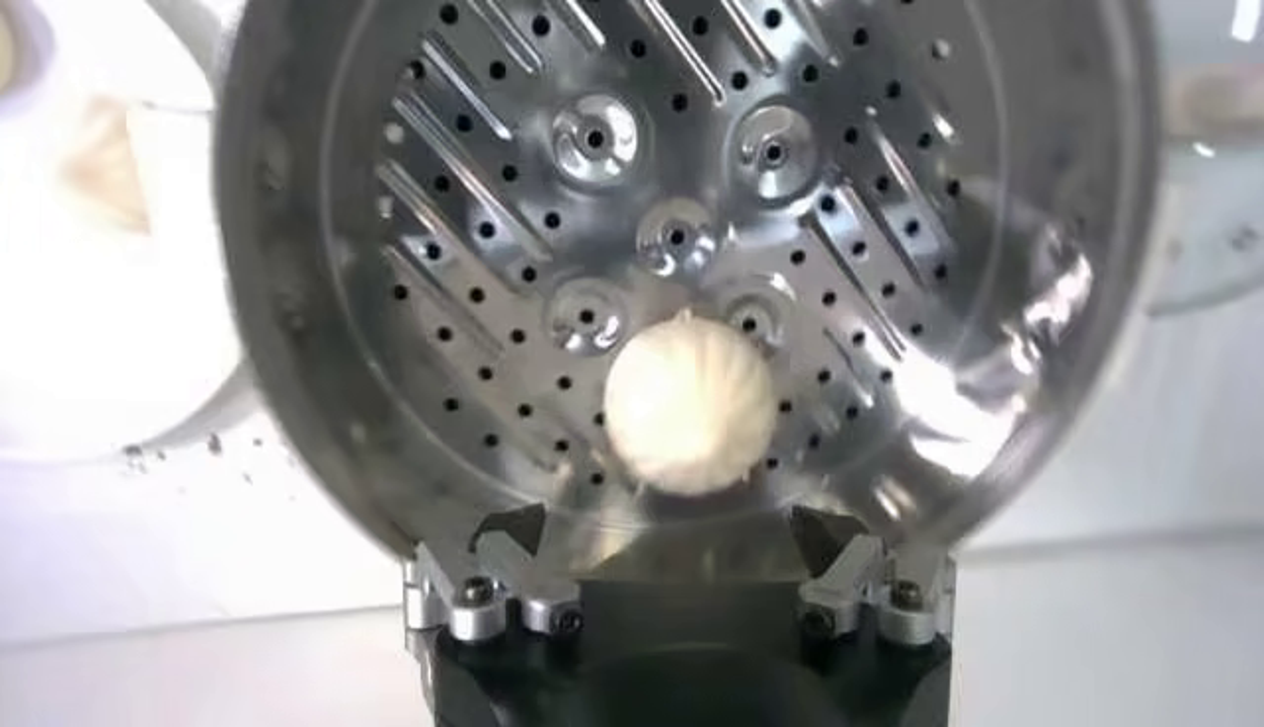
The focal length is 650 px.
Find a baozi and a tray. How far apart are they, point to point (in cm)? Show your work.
Baozi: at (688, 407), depth ≈ 26.0 cm
Tray: at (672, 200), depth ≈ 27.1 cm
Gap in the image plane ≈ 8.6 cm
Depth gap = 27.1 − 26.0 = 1.1 cm
Total distance = √(gap in the image plane² + depth gap²) = √(8.6² + 1.1²) = 8.7 cm
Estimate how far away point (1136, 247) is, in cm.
21.9
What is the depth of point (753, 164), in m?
0.269
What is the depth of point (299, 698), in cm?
44.2
